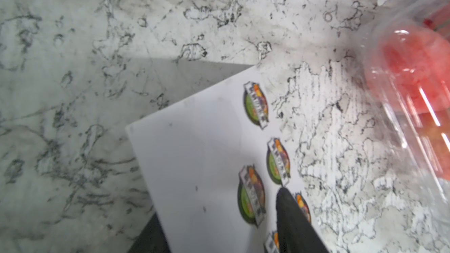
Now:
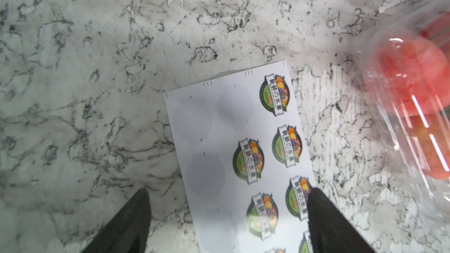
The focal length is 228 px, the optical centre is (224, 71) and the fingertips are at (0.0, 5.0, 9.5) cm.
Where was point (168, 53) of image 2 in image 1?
[152, 51]
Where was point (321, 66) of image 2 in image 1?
[319, 62]
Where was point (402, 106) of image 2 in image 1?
[410, 104]
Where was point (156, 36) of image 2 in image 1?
[138, 32]
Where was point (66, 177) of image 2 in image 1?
[34, 196]
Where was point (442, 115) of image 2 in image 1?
out of view
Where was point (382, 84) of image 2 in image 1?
[388, 81]
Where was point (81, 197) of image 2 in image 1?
[53, 219]
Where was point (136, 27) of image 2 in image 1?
[115, 22]
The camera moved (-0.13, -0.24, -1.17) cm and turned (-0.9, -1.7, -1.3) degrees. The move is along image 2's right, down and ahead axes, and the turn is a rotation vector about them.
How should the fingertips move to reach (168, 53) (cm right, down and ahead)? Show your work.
Match in image 1: (152, 51)
Lens distortion: small
With the camera's turn undone = (152, 51) rotated by (0.9, 1.7, 1.3) degrees = (160, 46)
Shift in x = 160 - 168 = -8 px, too small to triangulate
Depth by eye ~ 12.1 cm
Right of the camera = (x - centre x) * depth / focal length = (168 - 224) * 12.1 / 228 = -3.0 cm
Down from the camera = (y - centre y) * depth / focal length = (53 - 71) * 12.1 / 228 = -1.0 cm
From the fingertips = (right, down, depth) - fingertips = (-3.0, -1.0, 12.1) - (0.0, 5.0, 9.5) = (-3.0, -6.0, 2.6) cm
Is that point where the fingertips would close? no
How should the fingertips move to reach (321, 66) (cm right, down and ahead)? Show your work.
Match in image 1: (319, 62)
Lens distortion: small
With the camera's turn undone = (319, 62) rotated by (0.9, 1.7, 1.3) degrees = (327, 61)
Shift in x = 327 - 321 = 6 px, too small to triangulate
Depth by eye ~ 13.9 cm
Right of the camera = (x - centre x) * depth / focal length = (321 - 224) * 13.9 / 228 = 5.9 cm
Down from the camera = (y - centre y) * depth / focal length = (66 - 71) * 13.9 / 228 = -0.3 cm
From the fingertips = (right, down, depth) - fingertips = (5.9, -0.3, 13.9) - (0.0, 5.0, 9.5) = (5.9, -5.3, 4.4) cm
Is that point where the fingertips would close? no
